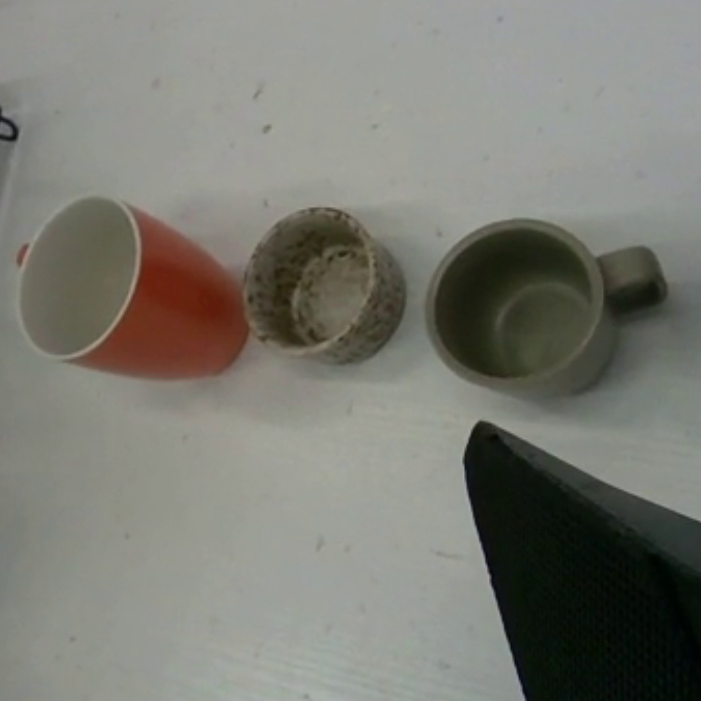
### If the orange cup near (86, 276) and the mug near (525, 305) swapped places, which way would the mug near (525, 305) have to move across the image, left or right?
left

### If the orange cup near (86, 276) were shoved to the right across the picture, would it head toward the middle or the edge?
the middle

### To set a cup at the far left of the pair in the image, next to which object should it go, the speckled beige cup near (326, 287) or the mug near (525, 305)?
the speckled beige cup

